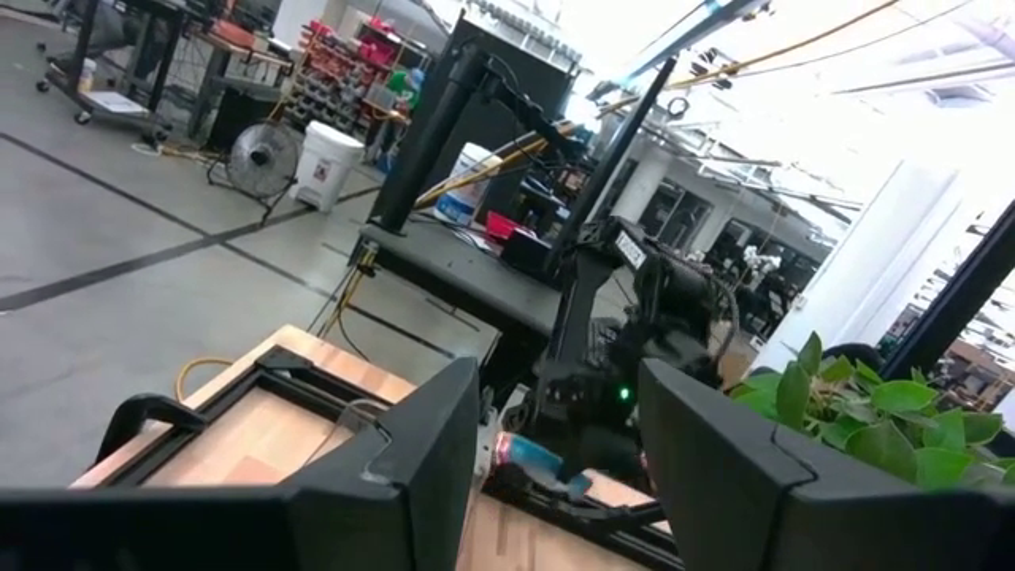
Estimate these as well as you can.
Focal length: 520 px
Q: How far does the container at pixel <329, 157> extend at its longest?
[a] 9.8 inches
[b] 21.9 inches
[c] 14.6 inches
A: b
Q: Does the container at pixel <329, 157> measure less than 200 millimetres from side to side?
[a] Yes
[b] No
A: b
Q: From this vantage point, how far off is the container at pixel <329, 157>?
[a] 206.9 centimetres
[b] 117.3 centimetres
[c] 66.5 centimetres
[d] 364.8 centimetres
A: d
